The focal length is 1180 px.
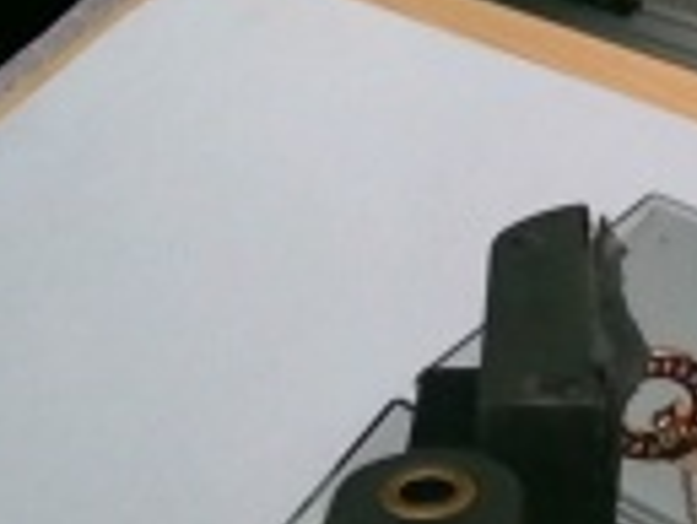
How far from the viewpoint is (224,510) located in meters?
0.365

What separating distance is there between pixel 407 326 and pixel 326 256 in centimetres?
4.6

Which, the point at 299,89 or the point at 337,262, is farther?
the point at 299,89

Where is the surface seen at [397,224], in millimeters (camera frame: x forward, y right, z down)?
(421, 18, -14)

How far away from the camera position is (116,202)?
18.40 inches

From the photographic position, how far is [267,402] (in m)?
0.386

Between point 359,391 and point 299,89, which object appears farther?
point 299,89

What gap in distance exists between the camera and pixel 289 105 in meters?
0.479

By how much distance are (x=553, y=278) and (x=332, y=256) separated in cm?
32.7

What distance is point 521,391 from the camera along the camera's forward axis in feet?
0.255

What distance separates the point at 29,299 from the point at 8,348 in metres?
0.021

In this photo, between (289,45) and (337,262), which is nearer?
(337,262)

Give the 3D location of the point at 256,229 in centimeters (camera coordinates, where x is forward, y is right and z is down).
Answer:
(43.8, -3.1, -1.2)

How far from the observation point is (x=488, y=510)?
6.8 cm

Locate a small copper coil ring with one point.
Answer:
(672, 407)

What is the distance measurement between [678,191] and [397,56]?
0.455ft

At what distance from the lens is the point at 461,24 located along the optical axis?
489mm

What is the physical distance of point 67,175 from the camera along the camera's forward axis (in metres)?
0.486
